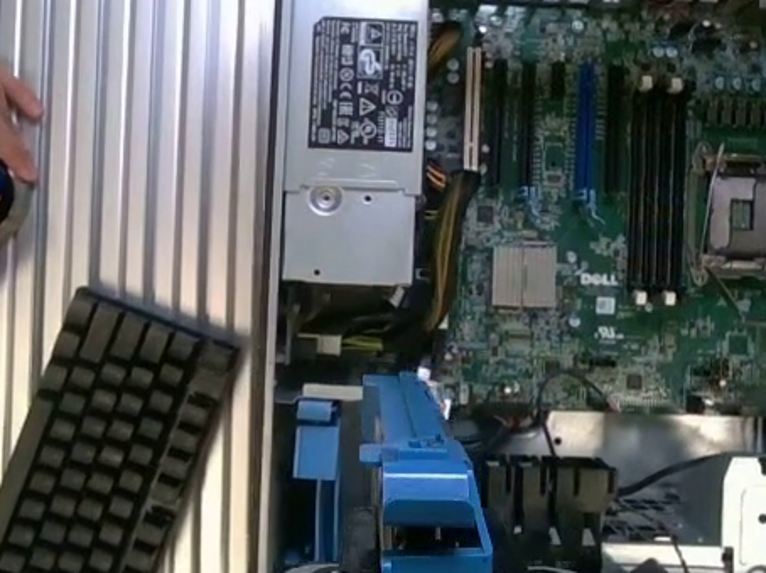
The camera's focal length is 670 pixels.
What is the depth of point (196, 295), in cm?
48.6
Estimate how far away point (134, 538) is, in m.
0.451
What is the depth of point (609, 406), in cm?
46.7
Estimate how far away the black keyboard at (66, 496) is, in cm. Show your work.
Physical size: about 12.1 cm
Edge pixels: (5, 472), (168, 537)
Size in pixels = sqrt((168 - 5)^2 + (537 - 472)^2) = 175 px
Distance = focal length * physical size / size in pixels = 670 * 12.1 / 175 = 46.3 cm
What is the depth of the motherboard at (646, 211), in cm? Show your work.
Physical size: about 28.9 cm
Edge pixels: (644, 411), (650, 7)
Size in pixels = sqrt((650 - 644)^2 + (411 - 7)^2) = 404 px
Distance = focal length * physical size / size in pixels = 670 * 28.9 / 404 = 47.9 cm
